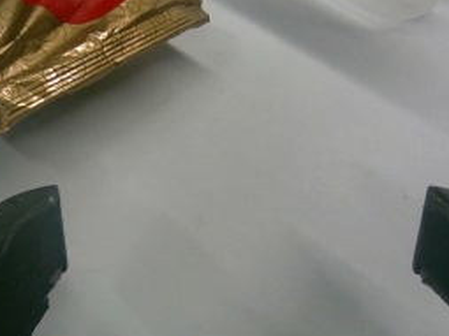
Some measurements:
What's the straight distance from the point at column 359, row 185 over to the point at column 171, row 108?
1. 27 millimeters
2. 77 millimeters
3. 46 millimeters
2. 77 millimeters
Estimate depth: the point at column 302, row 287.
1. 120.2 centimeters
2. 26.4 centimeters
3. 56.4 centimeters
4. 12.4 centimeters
4. 12.4 centimeters
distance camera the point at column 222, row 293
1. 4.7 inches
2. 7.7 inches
1. 4.7 inches
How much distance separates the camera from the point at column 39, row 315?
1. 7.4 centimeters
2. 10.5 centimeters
1. 7.4 centimeters
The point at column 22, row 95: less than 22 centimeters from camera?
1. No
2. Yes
2. Yes
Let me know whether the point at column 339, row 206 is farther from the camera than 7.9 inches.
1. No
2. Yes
1. No
